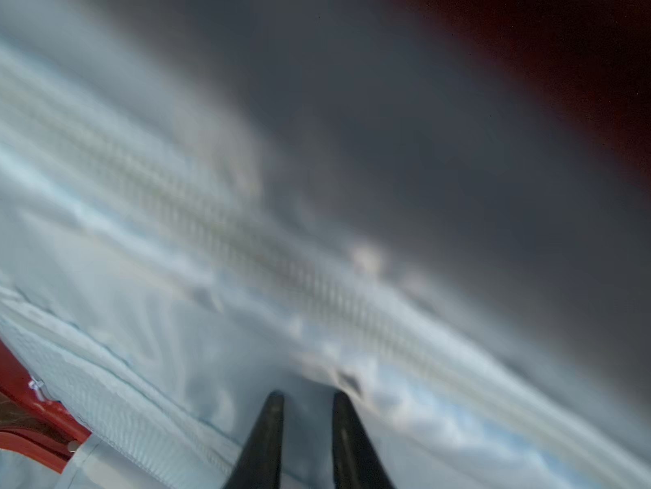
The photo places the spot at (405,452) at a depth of 10 centimetres.
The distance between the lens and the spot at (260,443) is 7 centimetres.
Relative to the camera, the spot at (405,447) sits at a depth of 10 centimetres.
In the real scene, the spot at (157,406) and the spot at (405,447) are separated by 11 centimetres, point to point.
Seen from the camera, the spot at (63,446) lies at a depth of 22 centimetres.
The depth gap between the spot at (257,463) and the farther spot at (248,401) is 4 centimetres.
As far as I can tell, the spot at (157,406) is 12 centimetres from the camera.
